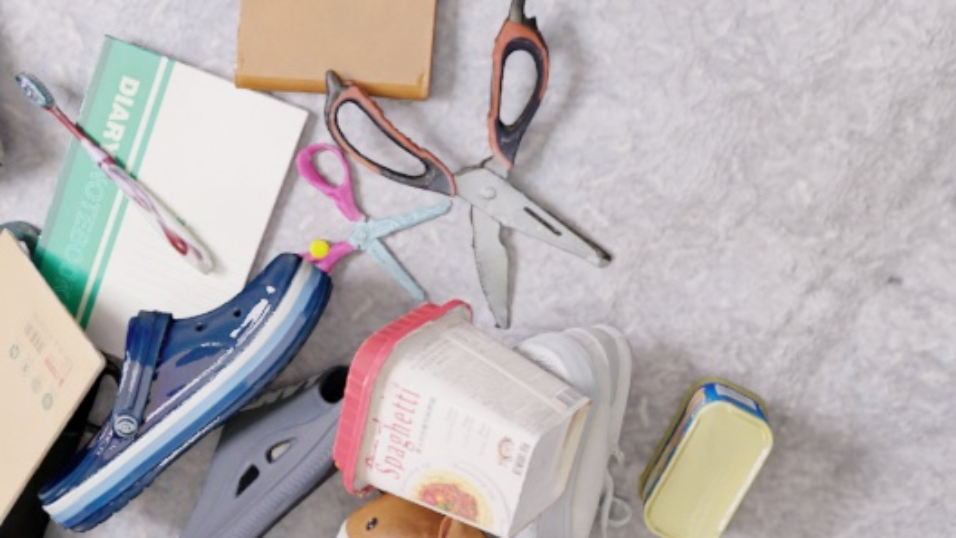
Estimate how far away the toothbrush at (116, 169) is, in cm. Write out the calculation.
Opposite edges: (21, 71), (212, 270)
Real size parallel to the image plane ≈ 18.8 cm
Size in the image = √((212 - 21)² + (270 - 71)²) = 276 px
Focal length ≈ 1660 px
Depth = focal length · real size / size in the image = 1660 · 18.8 / 276 = 113.1 cm
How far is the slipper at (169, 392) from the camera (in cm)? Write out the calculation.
Opposite edges: (41, 502), (321, 270)
Real size parallel to the image plane ≈ 24.4 cm
Size in the image = √((321 - 41)² + (502 - 270)²) = 364 px
Depth = focal length · real size / size in the image = 1660 · 24.4 / 364 = 111.3 cm
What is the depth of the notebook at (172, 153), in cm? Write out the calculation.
Opposite edges: (210, 73), (104, 354)
Real size parallel to the image plane ≈ 20.8 cm
Size in the image = √((210 - 104)² + (354 - 73)²) = 300 px
Depth = focal length · real size / size in the image = 1660 · 20.8 / 300 = 115.1 cm
